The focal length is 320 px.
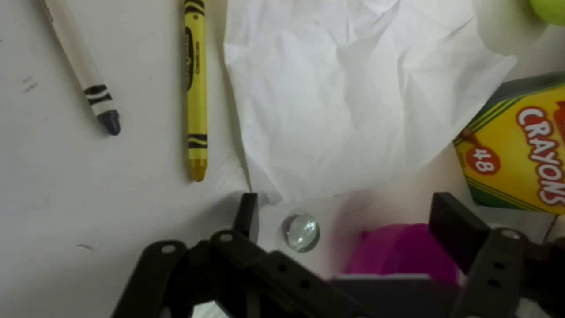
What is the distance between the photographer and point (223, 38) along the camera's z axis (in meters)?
0.159

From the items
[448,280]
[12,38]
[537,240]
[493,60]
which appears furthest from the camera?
[537,240]

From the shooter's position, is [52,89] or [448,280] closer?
[52,89]

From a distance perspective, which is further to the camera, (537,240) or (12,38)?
(537,240)

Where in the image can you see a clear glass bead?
(301, 233)

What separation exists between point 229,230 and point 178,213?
4.0cm

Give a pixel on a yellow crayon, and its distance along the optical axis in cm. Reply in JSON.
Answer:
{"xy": [197, 93], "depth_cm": 14.6}

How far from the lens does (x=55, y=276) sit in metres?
0.128

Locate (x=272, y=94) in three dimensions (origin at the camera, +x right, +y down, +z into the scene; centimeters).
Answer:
(-0.6, -3.5, 16.8)

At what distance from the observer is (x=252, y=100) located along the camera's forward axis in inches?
6.45

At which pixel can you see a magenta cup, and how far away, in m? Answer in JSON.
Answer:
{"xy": [408, 247], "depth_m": 0.177}

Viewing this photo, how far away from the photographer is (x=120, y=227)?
0.138m

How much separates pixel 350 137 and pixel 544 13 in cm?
20.0

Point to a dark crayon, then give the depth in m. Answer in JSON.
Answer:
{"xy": [84, 66], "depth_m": 0.129}

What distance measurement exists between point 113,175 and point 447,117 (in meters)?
0.186

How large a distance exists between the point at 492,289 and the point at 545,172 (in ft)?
0.455

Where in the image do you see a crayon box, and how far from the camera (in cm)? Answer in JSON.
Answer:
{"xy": [521, 150], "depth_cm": 18.7}

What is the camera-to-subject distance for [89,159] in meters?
0.134

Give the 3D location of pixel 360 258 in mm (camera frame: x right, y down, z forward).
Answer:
(41, 53, 175)

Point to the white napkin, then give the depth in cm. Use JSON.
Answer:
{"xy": [335, 105], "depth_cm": 18.4}

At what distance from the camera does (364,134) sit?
7.50 inches

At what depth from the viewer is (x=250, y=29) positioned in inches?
6.49

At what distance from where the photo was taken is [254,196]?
0.150 m
